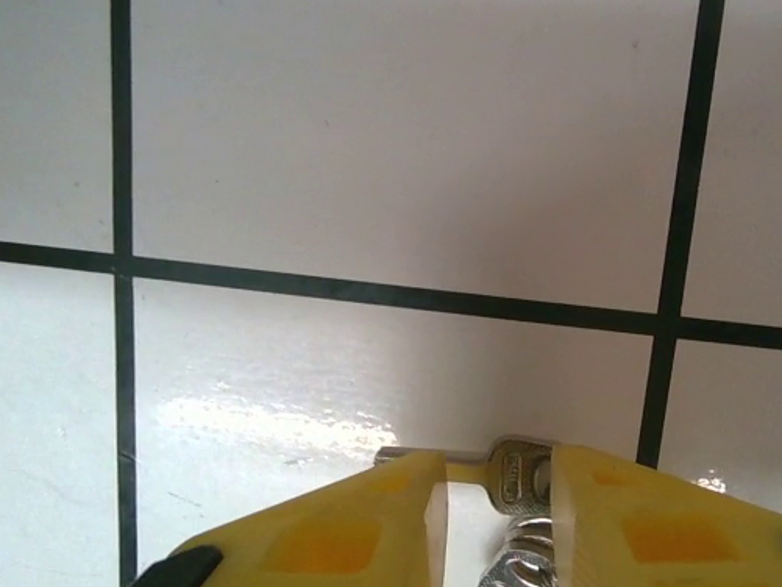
What's the distance from my viewpoint to the thin silvery metal key at (520,472) in cm? A rough figure will do. 11
